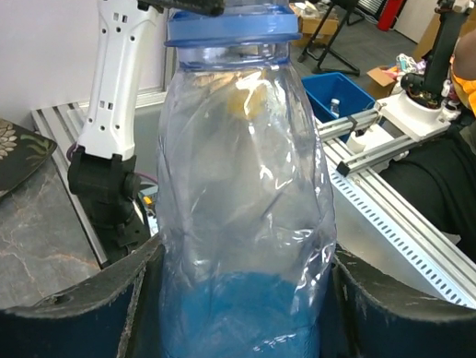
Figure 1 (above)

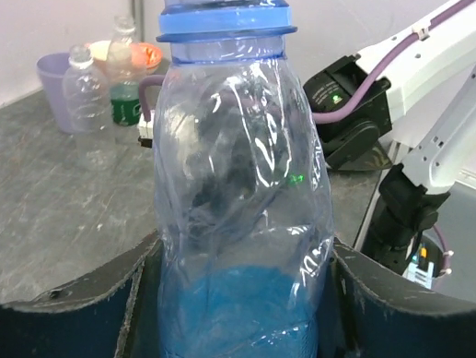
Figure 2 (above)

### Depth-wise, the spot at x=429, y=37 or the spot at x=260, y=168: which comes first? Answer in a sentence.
The spot at x=260, y=168 is nearer the lens.

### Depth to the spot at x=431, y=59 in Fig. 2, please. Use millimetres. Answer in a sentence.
I'd estimate 307 millimetres.

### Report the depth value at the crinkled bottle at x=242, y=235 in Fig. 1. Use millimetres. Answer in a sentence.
It's roughly 79 millimetres from the lens.

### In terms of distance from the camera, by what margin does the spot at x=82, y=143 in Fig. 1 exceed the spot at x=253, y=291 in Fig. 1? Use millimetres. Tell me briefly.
About 383 millimetres further away.

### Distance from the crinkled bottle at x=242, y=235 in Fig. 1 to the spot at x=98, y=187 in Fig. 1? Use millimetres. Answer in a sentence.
I get 436 millimetres.

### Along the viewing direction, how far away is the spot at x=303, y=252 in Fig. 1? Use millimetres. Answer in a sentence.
It's about 83 millimetres away.

